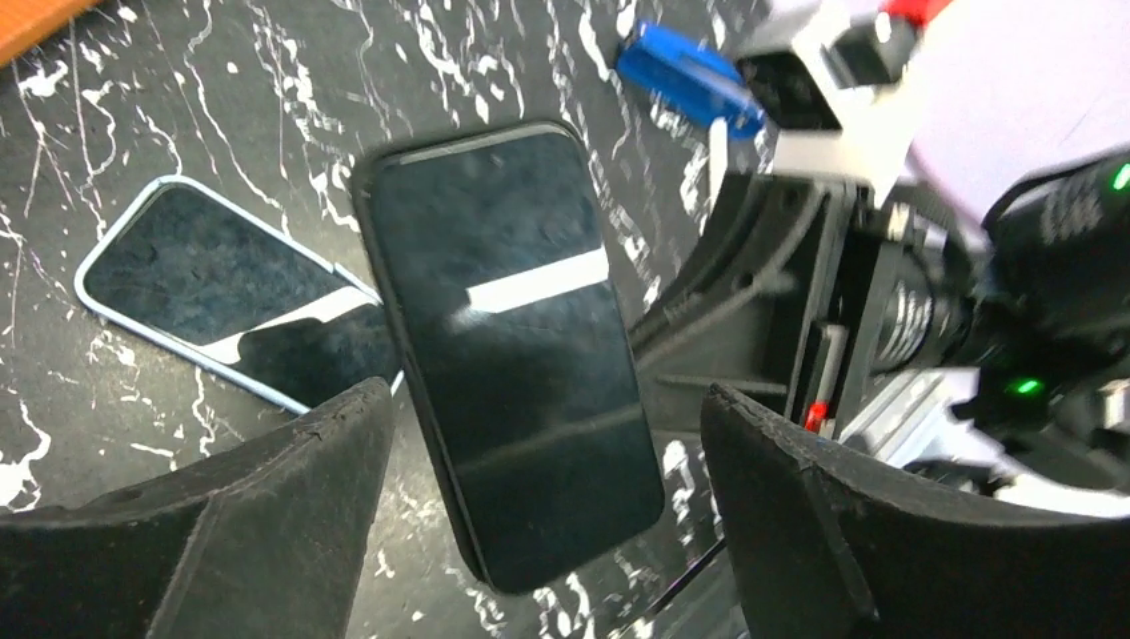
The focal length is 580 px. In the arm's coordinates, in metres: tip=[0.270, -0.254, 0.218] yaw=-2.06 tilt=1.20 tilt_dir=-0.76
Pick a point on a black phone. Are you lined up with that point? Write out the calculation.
Black phone: pixel (476, 209)
Where the gripper would land, going straight down: (474, 405)
Offset right in the picture ≈ -0.010 m
Offset up in the picture ≈ 0.058 m
Picture right, in the arm's axes = (cos(yaw), sin(yaw)) = (cos(-2.06), sin(-2.06)) = (-0.470, -0.883)
Picture up, in the arm's axes = (-sin(yaw), cos(yaw)) = (0.883, -0.470)
Move = offset right × picture right + offset up × picture up = -0.010 × (-0.470, -0.883) + 0.058 × (0.883, -0.470) = (0.056, -0.018) m
New position = tip + move = (0.270, -0.254) + (0.056, -0.018) = (0.326, -0.272) m
Distance to move = √(0.056² + (-0.018)²) = 0.059 m
Lined up (within 0.02 m)? 0.059 ≥ 0.02, so no
